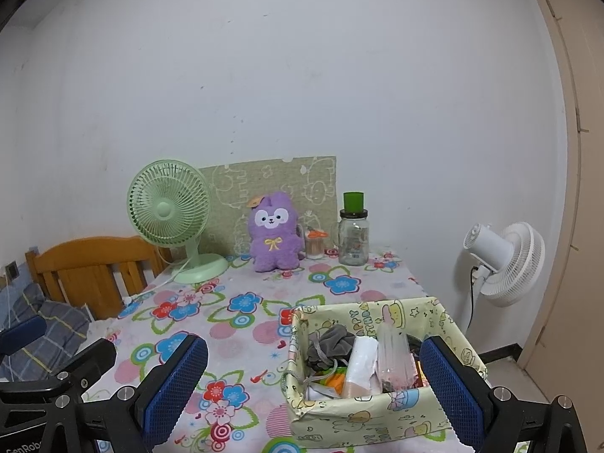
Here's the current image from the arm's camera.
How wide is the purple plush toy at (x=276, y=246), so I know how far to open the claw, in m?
0.125 m

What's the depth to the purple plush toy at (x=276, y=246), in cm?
65.9 cm

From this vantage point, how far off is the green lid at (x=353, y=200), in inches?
24.6 in

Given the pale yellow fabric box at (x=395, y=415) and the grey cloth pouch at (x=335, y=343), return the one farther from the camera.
the grey cloth pouch

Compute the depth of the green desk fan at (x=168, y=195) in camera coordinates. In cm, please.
50.7 cm

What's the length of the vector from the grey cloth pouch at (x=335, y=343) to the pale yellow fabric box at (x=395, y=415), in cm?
10.9 cm

